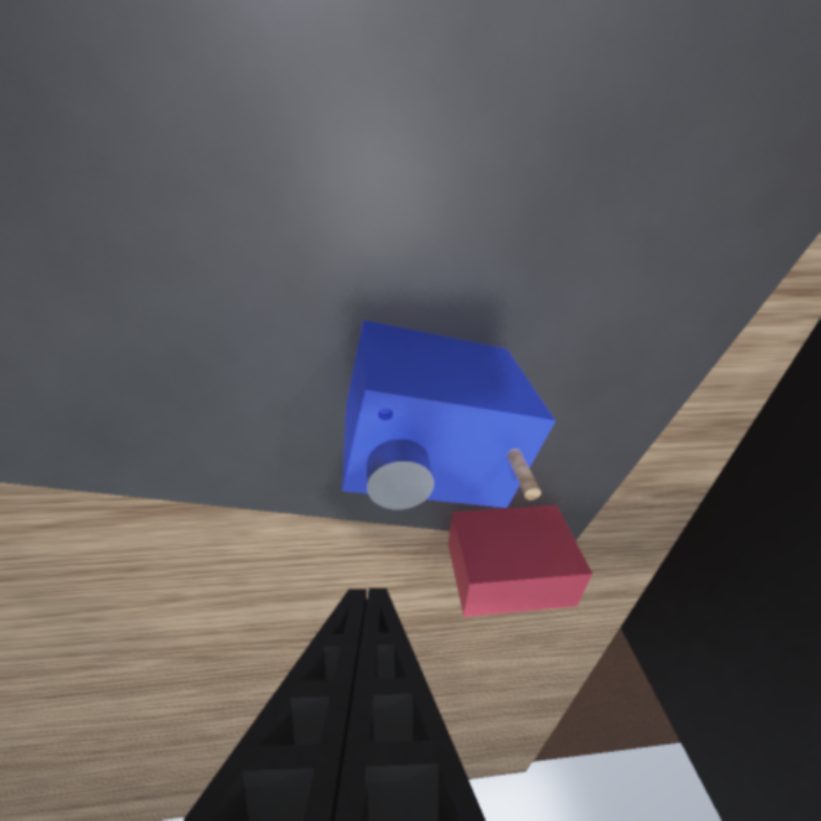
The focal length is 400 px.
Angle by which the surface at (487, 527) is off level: 90°
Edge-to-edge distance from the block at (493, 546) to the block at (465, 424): 7.3 centimetres
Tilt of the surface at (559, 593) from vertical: 90°
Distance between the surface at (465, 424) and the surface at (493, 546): 13.2 centimetres
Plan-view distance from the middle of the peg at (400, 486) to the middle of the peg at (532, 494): 4.6 centimetres
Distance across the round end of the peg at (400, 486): 2.5 centimetres
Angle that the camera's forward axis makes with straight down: 36°
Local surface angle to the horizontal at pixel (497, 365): 90°
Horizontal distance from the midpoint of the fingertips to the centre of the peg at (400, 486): 1.3 centimetres
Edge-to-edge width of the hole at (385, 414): 0.5 centimetres
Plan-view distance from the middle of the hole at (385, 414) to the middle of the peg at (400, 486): 2.4 centimetres
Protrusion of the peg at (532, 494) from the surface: 2.2 centimetres
